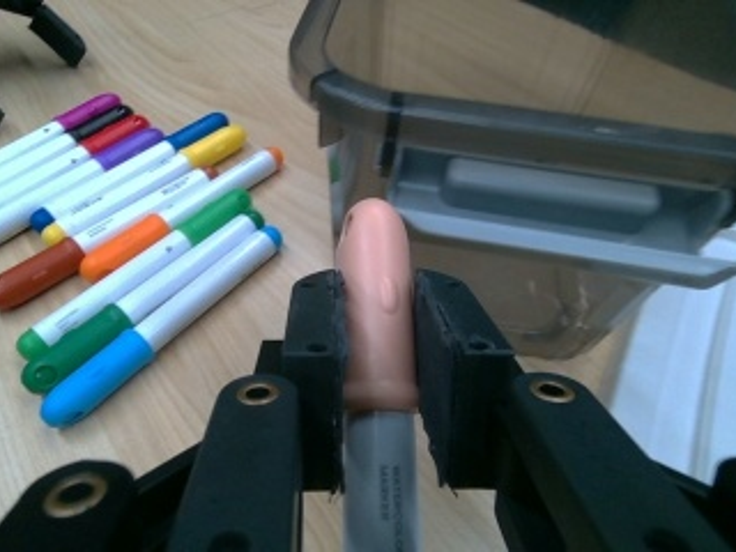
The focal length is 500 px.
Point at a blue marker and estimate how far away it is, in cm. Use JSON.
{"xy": [100, 376], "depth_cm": 20.2}
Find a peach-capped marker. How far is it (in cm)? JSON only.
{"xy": [373, 530], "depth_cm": 7.9}
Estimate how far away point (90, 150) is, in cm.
29.7
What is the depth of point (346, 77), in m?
0.14
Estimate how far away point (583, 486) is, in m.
0.05
